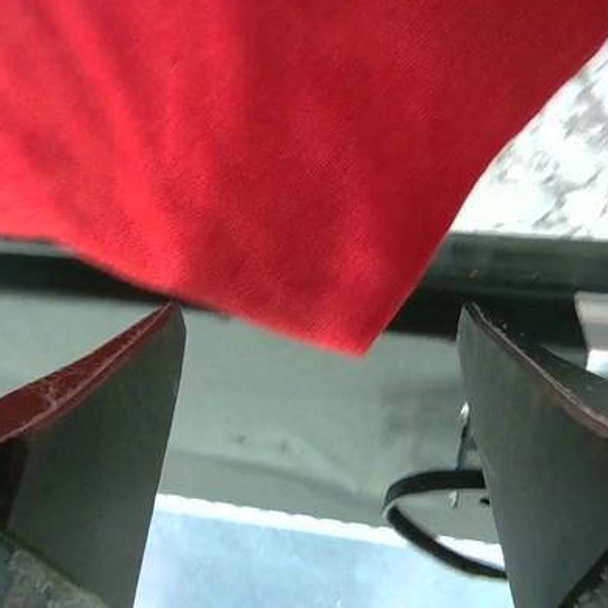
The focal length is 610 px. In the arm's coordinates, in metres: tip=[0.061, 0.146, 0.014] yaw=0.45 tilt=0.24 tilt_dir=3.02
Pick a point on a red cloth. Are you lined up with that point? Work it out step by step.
Red cloth: at (238, 77)
Spot straight below the gripper: (318, 319)
Offset right in the image ≈ -0.016 m
Offset up in the image ≈ 0.061 m
Image right, in the arm's axes = (cos(yaw), sin(yaw)) = (cos(0.45), sin(0.45)) = (0.900, 0.435)
Image up, in the arm's axes = (-sin(yaw), cos(yaw)) = (-0.435, 0.900)
Move = offset right × image right + offset up × image up = -0.016 × (0.900, 0.435) + 0.061 × (-0.435, 0.900) = (-0.041, 0.048) m
Goal = tip + move = (0.061, 0.146) + (-0.041, 0.048) = (0.020, 0.194) m
Distance to move = √((-0.041)² + 0.048²) = 0.063 m
Lined up (within 0.02 m)? 0.063 ≥ 0.02, so no
